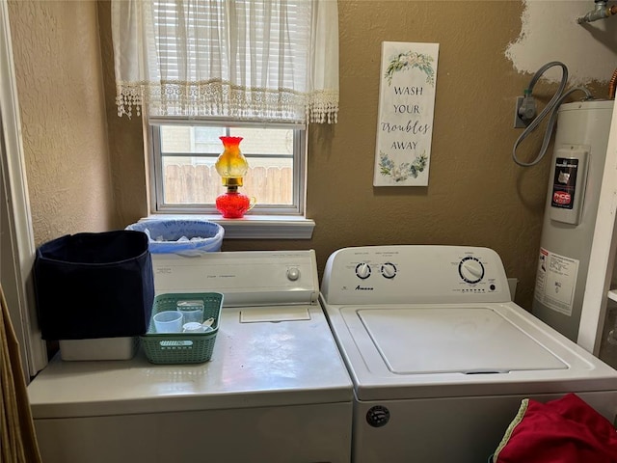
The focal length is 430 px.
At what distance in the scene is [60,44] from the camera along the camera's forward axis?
118 cm

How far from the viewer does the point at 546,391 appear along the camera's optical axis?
1.05 m

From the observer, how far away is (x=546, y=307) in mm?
1644

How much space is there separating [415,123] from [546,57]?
567 mm

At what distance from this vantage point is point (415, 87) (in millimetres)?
1638

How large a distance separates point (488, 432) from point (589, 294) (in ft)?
1.81

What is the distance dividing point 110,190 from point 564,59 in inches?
71.4

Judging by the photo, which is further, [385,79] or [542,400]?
[385,79]

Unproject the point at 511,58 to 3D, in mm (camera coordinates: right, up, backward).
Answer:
(786, 670, -1656)

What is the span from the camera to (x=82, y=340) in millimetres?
1062

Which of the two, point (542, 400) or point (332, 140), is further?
point (332, 140)

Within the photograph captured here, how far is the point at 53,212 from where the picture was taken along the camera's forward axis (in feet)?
3.68

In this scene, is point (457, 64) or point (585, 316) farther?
point (457, 64)

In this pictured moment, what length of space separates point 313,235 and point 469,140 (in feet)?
2.42

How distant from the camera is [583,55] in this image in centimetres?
166

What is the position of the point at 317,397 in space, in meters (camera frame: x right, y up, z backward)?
(0.02, -0.38, -0.98)

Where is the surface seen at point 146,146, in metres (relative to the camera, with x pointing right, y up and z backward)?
(-0.62, 0.33, -1.64)

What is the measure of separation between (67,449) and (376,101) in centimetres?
144

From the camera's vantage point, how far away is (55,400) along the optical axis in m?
0.92

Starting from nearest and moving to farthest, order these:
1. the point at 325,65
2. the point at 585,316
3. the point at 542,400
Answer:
1. the point at 542,400
2. the point at 585,316
3. the point at 325,65

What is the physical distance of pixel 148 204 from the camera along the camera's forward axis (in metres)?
1.69

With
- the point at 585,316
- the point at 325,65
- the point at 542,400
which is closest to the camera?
the point at 542,400

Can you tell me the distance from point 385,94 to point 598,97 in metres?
0.86
